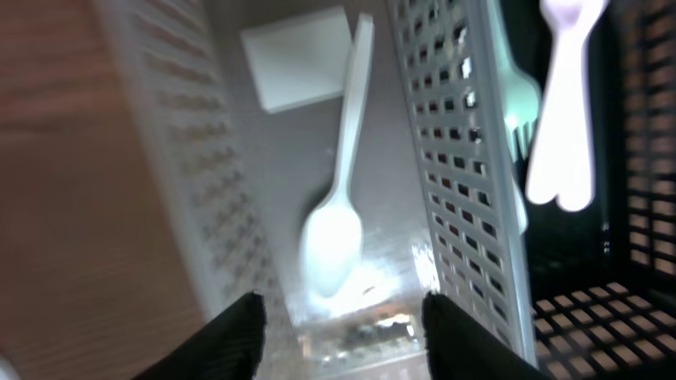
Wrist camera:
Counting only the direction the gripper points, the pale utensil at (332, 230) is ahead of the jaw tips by 117mm.
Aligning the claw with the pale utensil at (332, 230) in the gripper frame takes 5mm to the left and 49mm down.
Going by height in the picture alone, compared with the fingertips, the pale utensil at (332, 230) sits higher.
